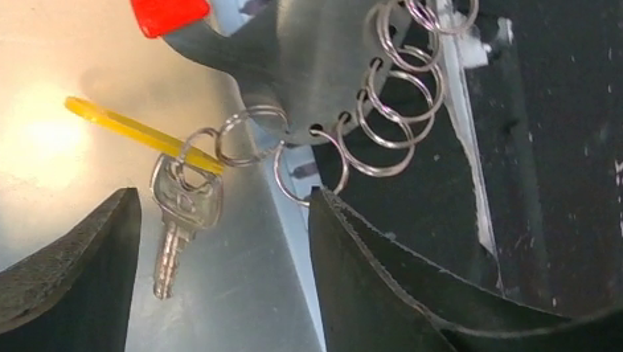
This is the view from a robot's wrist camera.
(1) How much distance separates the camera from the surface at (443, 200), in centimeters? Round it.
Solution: 20 centimeters
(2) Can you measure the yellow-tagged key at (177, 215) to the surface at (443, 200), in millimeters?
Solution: 89 millimeters
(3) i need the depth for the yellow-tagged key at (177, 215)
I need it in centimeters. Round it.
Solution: 18 centimeters
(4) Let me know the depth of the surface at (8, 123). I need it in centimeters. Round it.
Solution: 16 centimeters
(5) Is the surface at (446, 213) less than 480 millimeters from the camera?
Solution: Yep
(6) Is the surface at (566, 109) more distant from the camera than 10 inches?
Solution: Nope
